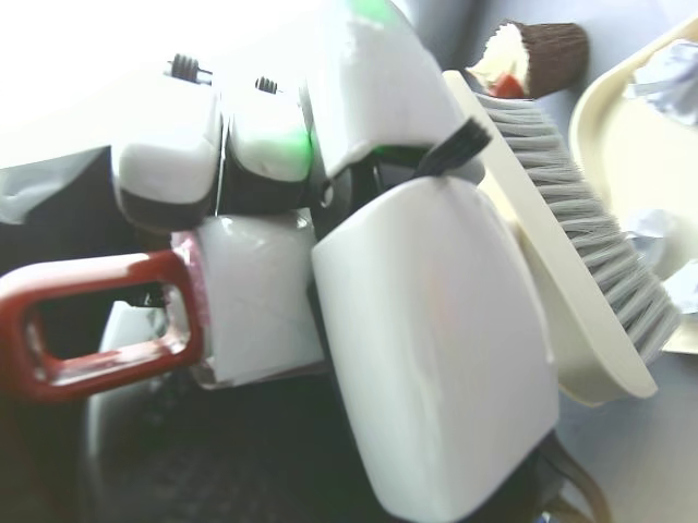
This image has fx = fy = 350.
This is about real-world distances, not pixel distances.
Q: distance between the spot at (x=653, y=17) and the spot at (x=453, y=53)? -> ~27.0 cm.
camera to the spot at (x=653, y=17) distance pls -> ~19.5 cm.
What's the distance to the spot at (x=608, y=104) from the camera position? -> ~23.5 cm.
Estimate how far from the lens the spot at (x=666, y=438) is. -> ~25.1 cm.
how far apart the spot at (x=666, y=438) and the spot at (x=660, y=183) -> ~19.3 cm.
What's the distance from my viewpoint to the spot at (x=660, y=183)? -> ~21.4 cm.
